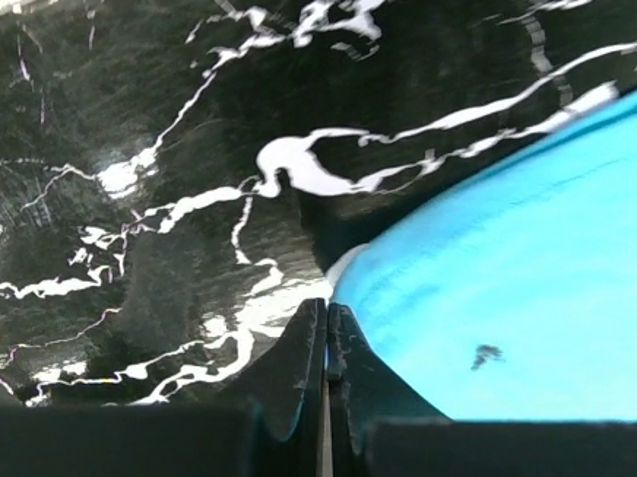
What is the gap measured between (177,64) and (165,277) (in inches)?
2.51

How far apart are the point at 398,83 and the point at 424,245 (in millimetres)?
46

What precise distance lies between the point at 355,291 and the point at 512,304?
50mm

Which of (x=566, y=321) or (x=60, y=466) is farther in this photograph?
(x=566, y=321)

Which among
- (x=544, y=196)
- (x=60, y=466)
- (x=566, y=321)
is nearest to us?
(x=60, y=466)

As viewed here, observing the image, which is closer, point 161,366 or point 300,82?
point 300,82

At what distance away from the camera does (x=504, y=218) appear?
0.16m

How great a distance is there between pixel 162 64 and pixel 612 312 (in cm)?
15.1

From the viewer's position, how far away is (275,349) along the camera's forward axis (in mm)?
108

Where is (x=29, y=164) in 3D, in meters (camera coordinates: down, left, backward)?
(-0.019, 0.074, -0.147)

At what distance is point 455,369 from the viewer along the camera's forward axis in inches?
7.48

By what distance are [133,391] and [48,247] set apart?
62mm

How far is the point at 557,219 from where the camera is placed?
0.516 ft

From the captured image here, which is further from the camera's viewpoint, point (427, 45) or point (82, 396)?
point (82, 396)

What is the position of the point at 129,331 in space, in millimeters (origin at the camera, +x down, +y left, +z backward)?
(29, 59, -180)

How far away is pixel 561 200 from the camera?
15.4 cm

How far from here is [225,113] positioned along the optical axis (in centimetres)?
14.1

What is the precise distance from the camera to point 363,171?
0.497ft

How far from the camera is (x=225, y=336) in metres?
0.18

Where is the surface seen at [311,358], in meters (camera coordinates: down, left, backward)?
(0.022, 0.001, -0.103)

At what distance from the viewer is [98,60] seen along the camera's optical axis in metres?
0.13

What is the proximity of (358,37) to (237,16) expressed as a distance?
0.092 ft

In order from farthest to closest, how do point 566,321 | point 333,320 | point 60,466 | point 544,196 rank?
point 566,321, point 544,196, point 333,320, point 60,466
